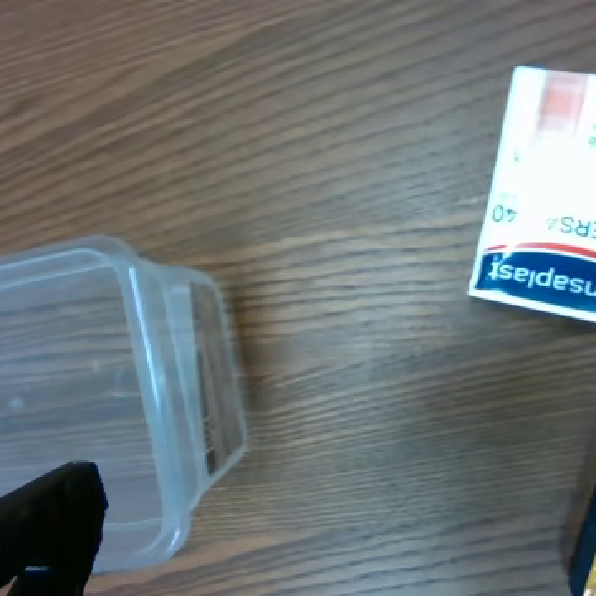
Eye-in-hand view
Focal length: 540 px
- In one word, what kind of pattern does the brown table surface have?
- Woodgrain
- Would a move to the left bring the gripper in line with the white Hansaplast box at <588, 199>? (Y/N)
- N.
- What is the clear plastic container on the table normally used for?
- Storing things, such as food
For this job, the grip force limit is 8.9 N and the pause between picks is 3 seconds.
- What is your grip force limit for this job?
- The grip force limit is 8.9 N.
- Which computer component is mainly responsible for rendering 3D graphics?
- The graphics card (GPU)
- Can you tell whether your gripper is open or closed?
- No, only one dark part at the lower left edge is visible, so I can't tell whether the gripper is open or closed.
